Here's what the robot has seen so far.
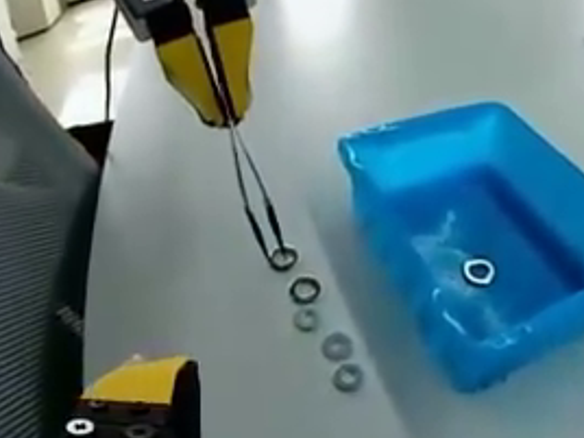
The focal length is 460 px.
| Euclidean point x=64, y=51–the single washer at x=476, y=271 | 3.57 m |
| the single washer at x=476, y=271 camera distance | 0.25 m |
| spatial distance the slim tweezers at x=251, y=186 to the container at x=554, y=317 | 0.24 m |
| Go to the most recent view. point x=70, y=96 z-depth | 2.36 m |
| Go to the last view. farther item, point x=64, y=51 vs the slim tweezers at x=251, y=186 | point x=64, y=51 |
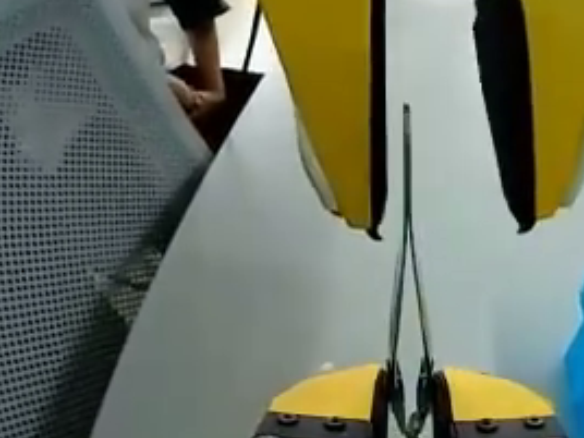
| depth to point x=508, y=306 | 0.19 m |
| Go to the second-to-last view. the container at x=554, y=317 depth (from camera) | 0.17 m |
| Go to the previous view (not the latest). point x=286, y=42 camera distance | 0.55 m |
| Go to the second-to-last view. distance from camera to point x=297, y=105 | 0.42 m |
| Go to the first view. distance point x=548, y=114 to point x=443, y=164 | 0.14 m |
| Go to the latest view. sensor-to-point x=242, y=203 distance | 0.27 m |
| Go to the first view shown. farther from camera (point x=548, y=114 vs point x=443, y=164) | point x=548, y=114 |
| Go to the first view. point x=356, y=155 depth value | 0.26 m |
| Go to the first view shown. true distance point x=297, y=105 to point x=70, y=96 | 2.40 m |
